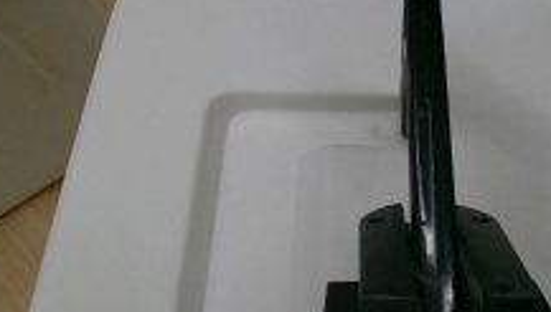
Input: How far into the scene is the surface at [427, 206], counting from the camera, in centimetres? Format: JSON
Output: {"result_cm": 9.0}
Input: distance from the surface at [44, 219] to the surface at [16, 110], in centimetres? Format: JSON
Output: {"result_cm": 6.6}
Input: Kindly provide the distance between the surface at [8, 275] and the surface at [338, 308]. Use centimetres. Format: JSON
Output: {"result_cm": 23.4}
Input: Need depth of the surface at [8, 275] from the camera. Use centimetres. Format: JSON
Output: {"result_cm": 27.6}
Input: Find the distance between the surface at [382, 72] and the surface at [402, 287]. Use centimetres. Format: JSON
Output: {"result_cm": 12.7}
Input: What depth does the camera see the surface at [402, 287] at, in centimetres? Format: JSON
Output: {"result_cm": 7.6}
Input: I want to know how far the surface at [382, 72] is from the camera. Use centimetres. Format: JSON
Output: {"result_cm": 19.2}
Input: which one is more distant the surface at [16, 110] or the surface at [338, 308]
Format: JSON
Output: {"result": "surface at [16, 110]"}
